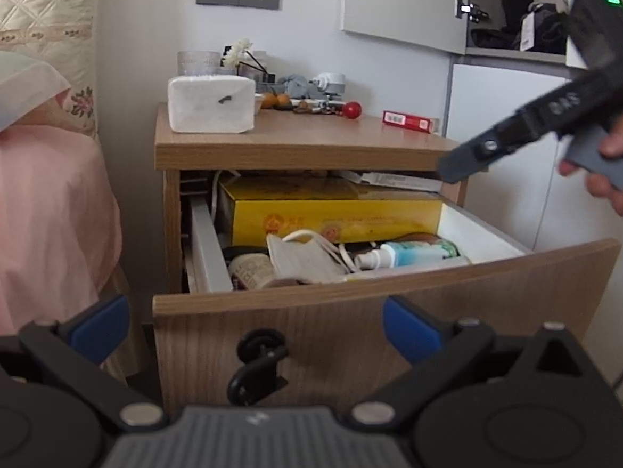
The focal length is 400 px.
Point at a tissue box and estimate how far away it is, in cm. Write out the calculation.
Location: (203, 102)
Opposite edges: (167, 104), (254, 104)
Apparent span = 254 - 167 = 87 px
Real span: about 9.1 cm
Depth = focal length * real span / apparent span = 400 * 9.1 / 87 = 41.8 cm
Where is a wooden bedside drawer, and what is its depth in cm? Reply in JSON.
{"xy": [510, 288], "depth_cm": 21.5}
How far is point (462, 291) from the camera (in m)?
0.202
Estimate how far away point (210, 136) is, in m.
0.390
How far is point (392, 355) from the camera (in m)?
0.206
